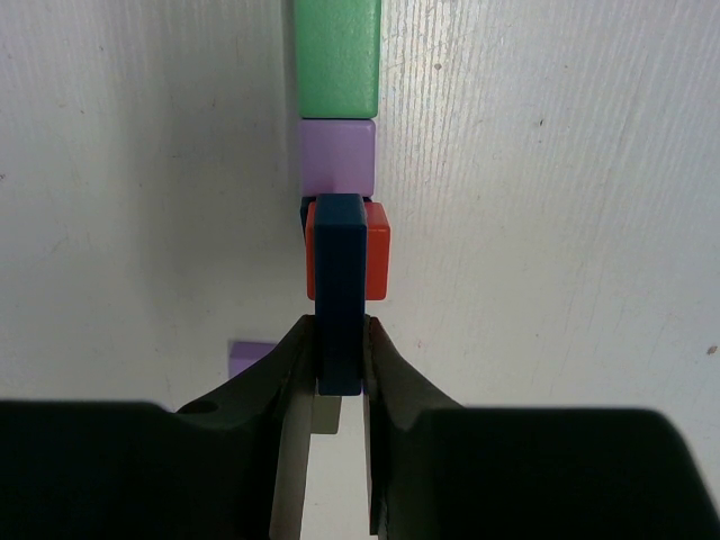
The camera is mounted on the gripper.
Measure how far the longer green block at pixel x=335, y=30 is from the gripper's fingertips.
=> 10.1 cm
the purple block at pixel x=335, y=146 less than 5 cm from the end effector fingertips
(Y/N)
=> N
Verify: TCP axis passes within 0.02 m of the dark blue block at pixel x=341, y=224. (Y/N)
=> N
